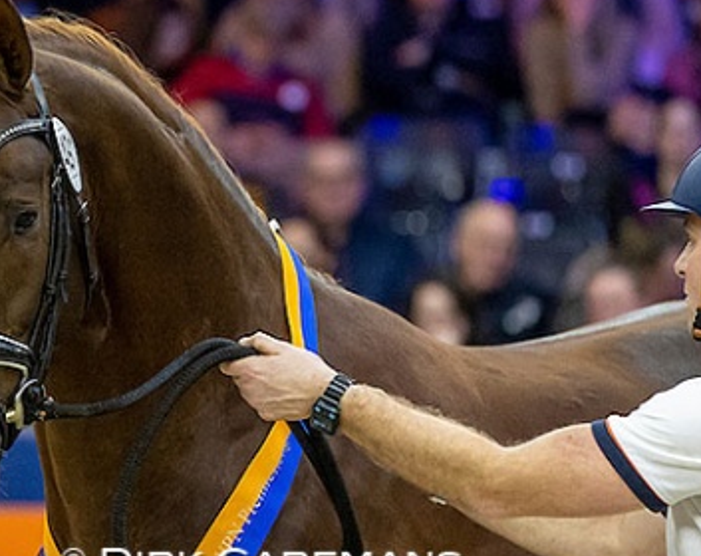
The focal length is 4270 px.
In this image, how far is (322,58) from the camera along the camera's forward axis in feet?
64.5

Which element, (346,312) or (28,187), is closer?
(28,187)

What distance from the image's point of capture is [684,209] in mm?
6766

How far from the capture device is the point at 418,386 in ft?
29.0

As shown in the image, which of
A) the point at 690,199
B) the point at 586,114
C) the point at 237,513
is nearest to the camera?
the point at 690,199

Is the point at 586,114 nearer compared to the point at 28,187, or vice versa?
the point at 28,187

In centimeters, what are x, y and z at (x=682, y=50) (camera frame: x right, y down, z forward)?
(158, -108, 2027)

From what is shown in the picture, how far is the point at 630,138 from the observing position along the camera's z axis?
733 inches

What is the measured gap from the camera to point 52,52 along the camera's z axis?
8.06m

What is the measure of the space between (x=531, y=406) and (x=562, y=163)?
28.8 ft

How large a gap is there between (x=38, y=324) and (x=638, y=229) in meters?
8.89

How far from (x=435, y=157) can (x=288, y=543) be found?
1000 centimetres

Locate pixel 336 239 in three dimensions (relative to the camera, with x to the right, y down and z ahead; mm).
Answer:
(-54, -151, 16610)

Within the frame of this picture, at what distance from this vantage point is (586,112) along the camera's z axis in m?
19.5

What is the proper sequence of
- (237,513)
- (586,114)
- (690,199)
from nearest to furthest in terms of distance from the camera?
1. (690,199)
2. (237,513)
3. (586,114)

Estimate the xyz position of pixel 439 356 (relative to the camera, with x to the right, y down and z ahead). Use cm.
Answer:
(19, 17, 916)

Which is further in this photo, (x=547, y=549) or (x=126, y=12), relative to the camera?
(x=126, y=12)

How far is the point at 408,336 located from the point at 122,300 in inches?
44.6

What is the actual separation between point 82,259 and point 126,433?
425mm

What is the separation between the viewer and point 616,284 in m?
15.0

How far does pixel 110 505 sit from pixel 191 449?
0.19 meters

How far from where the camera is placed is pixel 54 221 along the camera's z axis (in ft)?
24.9

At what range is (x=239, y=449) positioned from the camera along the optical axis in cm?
819
